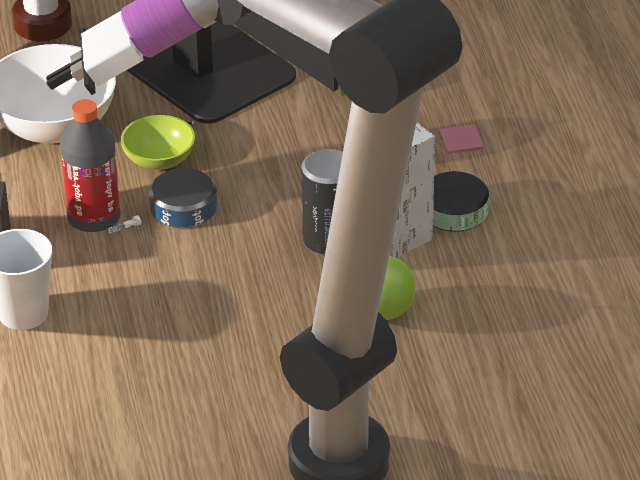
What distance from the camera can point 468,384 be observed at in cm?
287.9

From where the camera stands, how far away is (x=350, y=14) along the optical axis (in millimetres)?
2395

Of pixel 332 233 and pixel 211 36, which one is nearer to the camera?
pixel 332 233

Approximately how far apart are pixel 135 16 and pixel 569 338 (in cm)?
64.8

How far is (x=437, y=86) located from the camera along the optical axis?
3.32 metres

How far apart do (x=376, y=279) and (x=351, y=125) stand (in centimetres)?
20.8

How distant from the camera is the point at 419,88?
92.03 inches

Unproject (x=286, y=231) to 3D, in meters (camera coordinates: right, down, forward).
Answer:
(-0.042, -0.011, 3.094)

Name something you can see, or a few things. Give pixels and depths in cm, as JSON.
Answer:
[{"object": "bowl", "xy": [36, 101], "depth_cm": 329.1}, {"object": "bottle", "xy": [89, 170], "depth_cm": 303.2}]

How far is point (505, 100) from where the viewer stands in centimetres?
329.7

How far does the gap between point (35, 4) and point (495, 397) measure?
936 millimetres

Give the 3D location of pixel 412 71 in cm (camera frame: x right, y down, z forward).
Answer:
(8.6, -15.7, 231.0)

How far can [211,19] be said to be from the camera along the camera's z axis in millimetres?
2750

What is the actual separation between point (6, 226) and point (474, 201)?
579 mm

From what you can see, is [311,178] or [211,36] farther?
[211,36]

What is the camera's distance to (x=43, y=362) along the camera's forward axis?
9.560 ft

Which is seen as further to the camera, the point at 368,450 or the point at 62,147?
the point at 62,147

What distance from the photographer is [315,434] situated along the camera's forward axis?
272.3 centimetres
